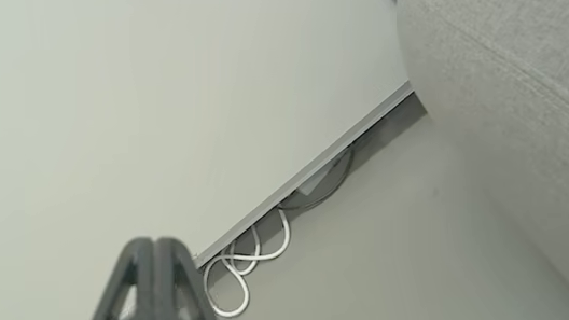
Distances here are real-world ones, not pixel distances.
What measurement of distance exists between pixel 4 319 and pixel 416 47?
0.79 m

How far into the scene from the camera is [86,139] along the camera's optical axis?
0.72 metres

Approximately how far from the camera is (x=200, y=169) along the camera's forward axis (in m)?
0.80

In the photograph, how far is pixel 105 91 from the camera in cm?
70.0

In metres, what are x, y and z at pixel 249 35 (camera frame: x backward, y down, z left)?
(-0.726, -0.164, 0.050)

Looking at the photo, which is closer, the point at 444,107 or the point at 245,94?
the point at 444,107

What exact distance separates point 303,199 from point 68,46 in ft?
1.48

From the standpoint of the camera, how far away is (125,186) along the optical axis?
77.4 centimetres

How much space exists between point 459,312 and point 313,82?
356 mm

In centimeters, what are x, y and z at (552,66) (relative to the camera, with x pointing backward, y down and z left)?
(-29.4, -4.4, -12.6)

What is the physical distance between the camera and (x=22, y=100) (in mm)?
672

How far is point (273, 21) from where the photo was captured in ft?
2.39

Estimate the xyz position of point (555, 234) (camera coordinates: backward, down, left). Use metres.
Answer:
(-0.333, 0.043, -0.150)

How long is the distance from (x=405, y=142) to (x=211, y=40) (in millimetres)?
343

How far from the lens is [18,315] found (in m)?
0.83

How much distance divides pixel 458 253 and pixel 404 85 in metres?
0.26

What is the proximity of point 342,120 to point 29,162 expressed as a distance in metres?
0.46

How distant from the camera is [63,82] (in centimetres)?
67.7

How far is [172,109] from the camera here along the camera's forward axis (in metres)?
0.74
